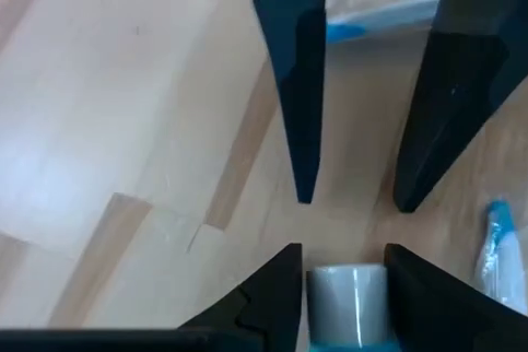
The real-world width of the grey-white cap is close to 0.8 in.
